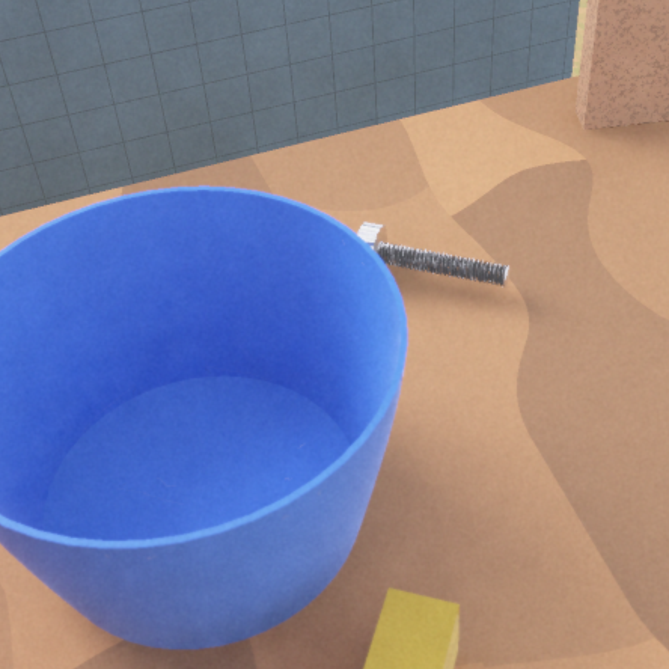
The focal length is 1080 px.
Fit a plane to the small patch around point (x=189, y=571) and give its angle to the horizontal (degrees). roughly 80 deg
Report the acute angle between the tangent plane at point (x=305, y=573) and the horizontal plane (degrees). roughly 77 deg
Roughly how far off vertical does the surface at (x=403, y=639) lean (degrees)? roughly 90 deg
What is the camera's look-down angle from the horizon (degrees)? roughly 46 deg
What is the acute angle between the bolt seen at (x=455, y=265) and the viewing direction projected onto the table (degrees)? roughly 67 deg
